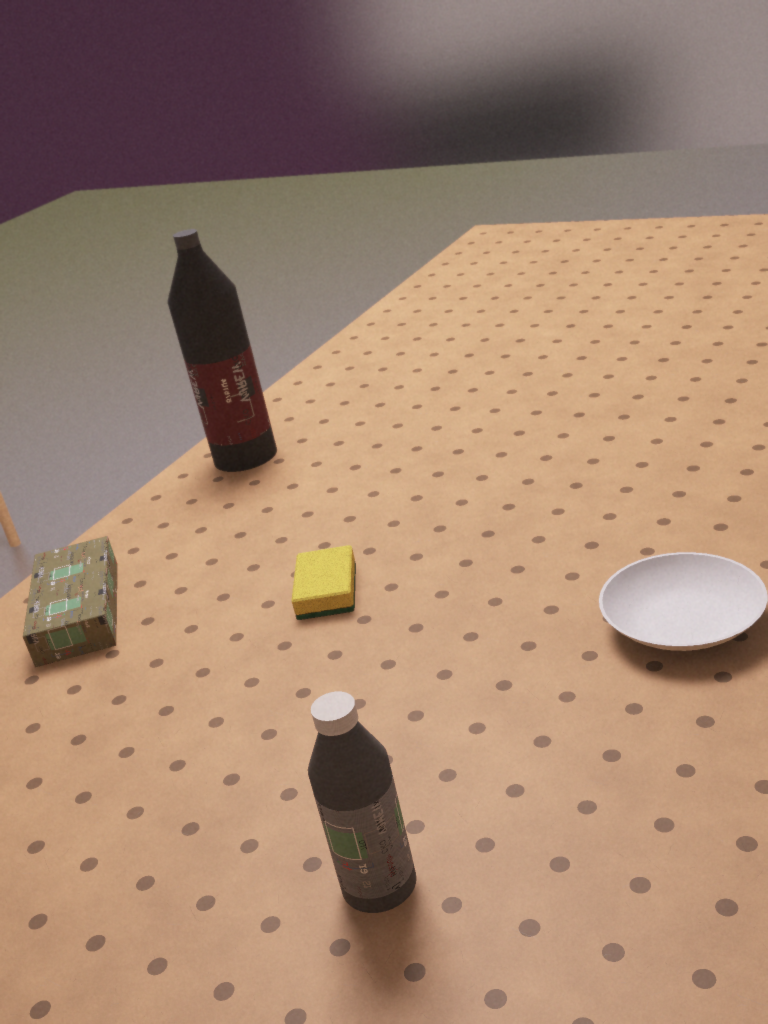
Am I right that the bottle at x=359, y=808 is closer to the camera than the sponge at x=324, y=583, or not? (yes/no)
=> Yes
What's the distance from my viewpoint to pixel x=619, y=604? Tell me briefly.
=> About 41.4 inches from the camera.
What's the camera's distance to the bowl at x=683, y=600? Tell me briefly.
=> 41.5 inches.
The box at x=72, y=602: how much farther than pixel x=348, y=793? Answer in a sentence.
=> The box at x=72, y=602 sits 17.3 inches further back.
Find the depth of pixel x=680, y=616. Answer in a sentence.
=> That's 40.7 inches.
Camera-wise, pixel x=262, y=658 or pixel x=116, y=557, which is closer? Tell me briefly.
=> Looks like pixel x=262, y=658.
